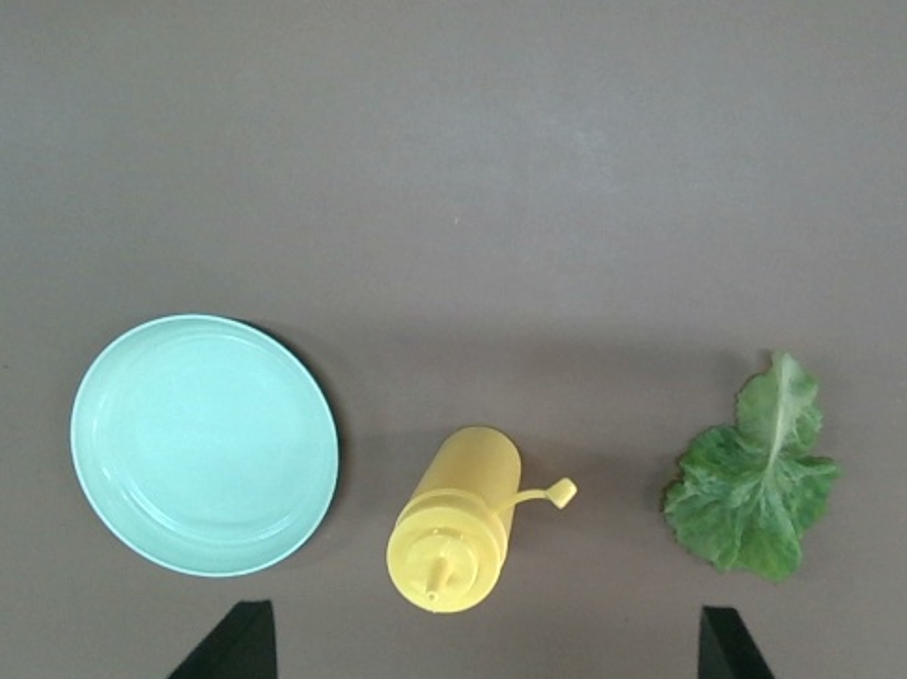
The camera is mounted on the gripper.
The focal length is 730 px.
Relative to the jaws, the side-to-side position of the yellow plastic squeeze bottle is 0.035 m to the left.
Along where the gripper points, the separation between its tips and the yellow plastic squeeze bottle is 0.197 m.
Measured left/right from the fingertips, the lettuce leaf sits 0.165 m to the right.
